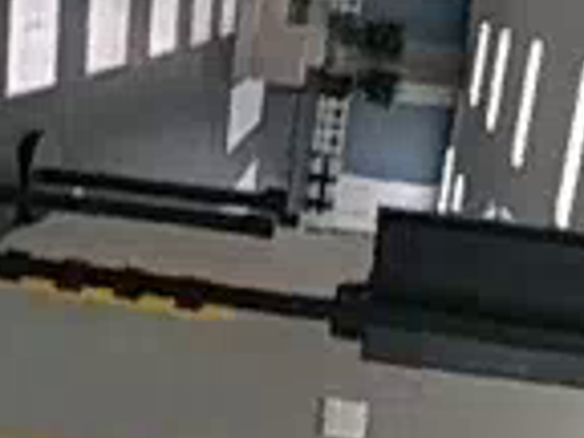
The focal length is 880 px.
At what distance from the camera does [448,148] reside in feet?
43.061

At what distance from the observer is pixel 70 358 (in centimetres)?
271.4

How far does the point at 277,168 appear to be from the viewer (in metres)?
10.551

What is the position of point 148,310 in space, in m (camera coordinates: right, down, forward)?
(-0.438, 0.274, 2.649)

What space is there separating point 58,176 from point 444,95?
35.603 ft

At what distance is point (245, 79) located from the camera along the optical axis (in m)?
7.249

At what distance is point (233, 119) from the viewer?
7.113 m

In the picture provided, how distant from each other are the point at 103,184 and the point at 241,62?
14.603 feet

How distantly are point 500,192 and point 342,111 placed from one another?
14.926ft

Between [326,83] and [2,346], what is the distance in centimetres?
1089.1

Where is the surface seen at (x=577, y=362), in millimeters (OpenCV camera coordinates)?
(592, 298, 1870)

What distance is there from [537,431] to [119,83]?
2280 millimetres

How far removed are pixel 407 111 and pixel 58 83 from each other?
10446 millimetres

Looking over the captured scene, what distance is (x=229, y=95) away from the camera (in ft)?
22.319

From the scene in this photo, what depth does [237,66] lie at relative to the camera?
6.930 meters

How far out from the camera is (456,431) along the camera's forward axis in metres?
2.637

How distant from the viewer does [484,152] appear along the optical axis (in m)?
10.246

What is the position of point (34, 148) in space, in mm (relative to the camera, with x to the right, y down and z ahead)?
(-883, -244, 2957)
